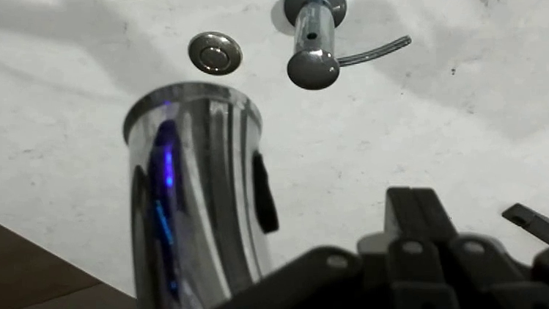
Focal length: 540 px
- In terms of distance to the camera, which is greater: the surface at [278, 150] or the soap dispenser at [314, 32]?
- The surface at [278, 150].
- Which one is closer to the lens, the surface at [56, 115] or the surface at [231, 306], in this image?
- The surface at [231, 306].
- Estimate the true distance between the soap dispenser at [314, 32] and the surface at [144, 92]. Give it in cm. No need to be exact.
- 21 cm.
- Given the surface at [144, 92] and the surface at [121, 231], return the one closer to the camera.
- The surface at [144, 92].
- Give the 3D distance separating the surface at [231, 306] and the surface at [106, 79]. Give it in cm. No need to be exact.
- 46 cm.
- From the camera, how far is the surface at [369, 56]? Give it in cm. No need to be exact.
- 48 cm.
- From this vantage point, how far off is the surface at [106, 79]? Give it in cm. No need to be exact.
- 52 cm.
- Give an estimate of the distance between the surface at [369, 56] and the surface at [56, 115]. Give it in cm. No need to be exact.
- 32 cm.
